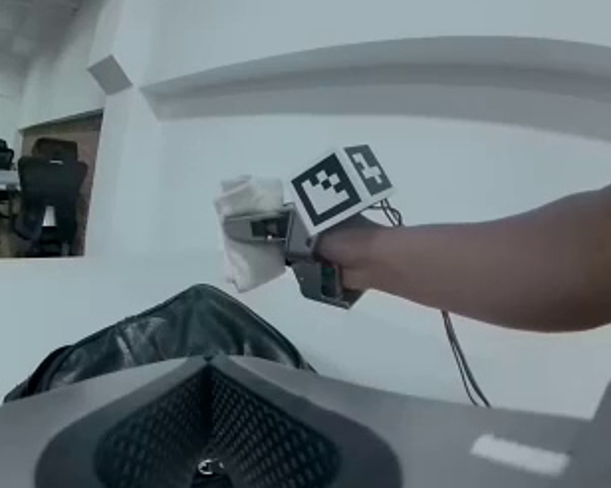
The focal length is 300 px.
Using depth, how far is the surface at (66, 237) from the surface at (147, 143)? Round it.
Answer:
1.2 metres.
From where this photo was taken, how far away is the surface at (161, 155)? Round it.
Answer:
1.4 metres.
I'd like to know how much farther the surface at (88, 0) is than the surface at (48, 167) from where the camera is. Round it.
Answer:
0.5 metres.
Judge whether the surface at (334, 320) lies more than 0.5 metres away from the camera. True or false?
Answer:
True.
